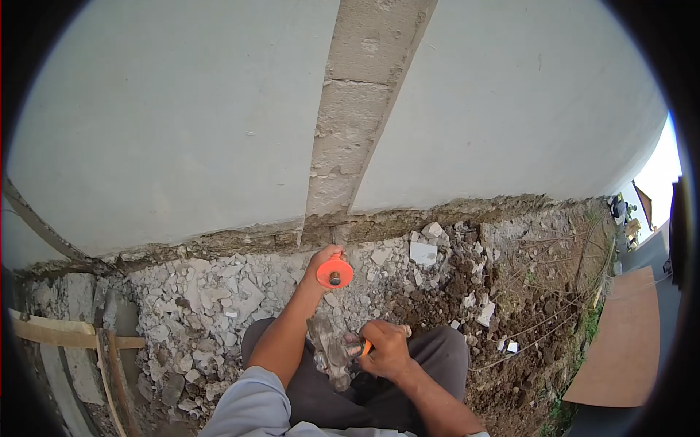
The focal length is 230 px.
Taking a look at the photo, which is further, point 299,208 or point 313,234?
point 313,234

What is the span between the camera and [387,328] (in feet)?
1.089

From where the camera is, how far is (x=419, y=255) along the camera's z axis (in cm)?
80.1

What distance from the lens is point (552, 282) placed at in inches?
37.57

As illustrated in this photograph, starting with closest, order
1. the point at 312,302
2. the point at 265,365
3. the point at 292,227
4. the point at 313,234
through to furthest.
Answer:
1. the point at 265,365
2. the point at 312,302
3. the point at 292,227
4. the point at 313,234

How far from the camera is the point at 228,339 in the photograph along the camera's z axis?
0.481 metres

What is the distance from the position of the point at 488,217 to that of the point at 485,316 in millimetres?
478

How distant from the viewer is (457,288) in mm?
679

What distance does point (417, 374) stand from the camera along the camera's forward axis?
12.20 inches

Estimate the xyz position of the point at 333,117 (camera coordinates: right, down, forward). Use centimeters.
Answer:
(-2.4, -15.0, 31.2)

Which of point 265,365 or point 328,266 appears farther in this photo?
point 328,266

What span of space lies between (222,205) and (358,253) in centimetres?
51.0

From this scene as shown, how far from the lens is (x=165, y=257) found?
0.476m

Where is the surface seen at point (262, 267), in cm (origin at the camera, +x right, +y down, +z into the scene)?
(-26.0, 14.5, 62.6)

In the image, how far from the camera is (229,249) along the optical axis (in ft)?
1.827

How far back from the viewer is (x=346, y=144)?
36.8 centimetres

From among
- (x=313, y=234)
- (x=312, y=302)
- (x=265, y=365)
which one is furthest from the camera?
(x=313, y=234)

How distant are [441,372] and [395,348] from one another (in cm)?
25.4

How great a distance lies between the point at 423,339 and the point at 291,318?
14.26 inches

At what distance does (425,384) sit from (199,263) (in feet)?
2.093

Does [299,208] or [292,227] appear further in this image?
[292,227]

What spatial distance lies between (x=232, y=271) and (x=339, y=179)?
0.390m

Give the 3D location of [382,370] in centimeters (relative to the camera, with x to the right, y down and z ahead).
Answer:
(5.6, 24.9, 30.5)
